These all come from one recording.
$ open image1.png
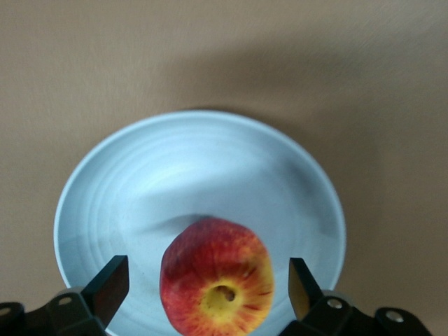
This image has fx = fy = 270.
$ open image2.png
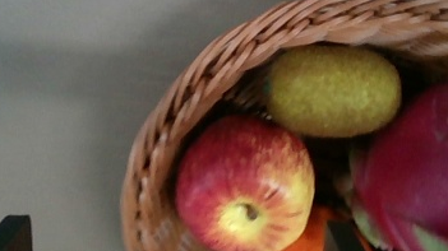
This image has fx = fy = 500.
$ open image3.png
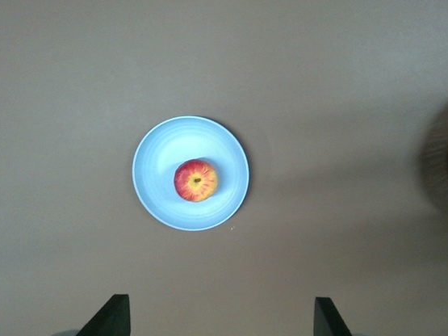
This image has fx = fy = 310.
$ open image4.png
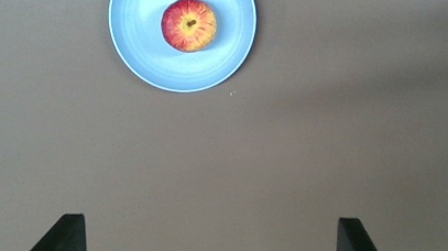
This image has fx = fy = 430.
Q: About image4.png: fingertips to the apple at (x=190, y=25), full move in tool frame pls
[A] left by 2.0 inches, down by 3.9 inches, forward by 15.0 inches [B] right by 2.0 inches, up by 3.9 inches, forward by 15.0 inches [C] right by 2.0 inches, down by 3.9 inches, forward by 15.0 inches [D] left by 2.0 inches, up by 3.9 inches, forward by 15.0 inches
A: D
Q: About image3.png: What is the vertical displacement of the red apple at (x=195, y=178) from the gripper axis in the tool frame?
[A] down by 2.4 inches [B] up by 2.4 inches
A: B
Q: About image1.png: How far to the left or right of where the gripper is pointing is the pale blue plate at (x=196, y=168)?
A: left by 0.4 inches
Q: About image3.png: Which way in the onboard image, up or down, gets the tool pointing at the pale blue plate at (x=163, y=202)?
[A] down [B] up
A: B
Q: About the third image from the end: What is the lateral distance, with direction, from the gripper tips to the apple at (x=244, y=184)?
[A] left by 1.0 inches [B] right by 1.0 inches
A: B
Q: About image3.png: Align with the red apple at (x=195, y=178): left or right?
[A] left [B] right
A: A
